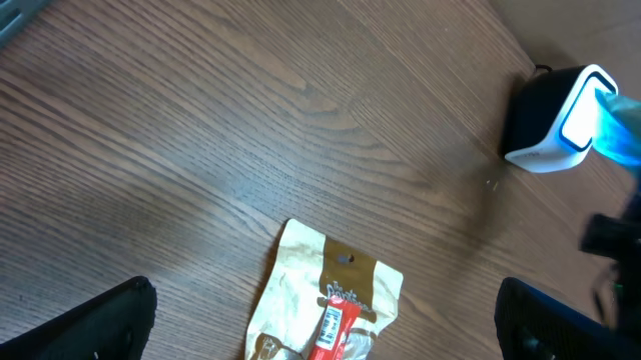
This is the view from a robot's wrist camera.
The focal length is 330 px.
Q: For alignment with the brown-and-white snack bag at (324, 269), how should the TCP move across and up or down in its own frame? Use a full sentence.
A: The gripper should go 0.2 centimeters to the right and 12.7 centimeters down.
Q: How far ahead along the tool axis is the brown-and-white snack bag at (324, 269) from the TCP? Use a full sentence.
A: Depth-wise, along the approach, the brown-and-white snack bag at (324, 269) lies in front of the fingers by 15.6 centimeters.
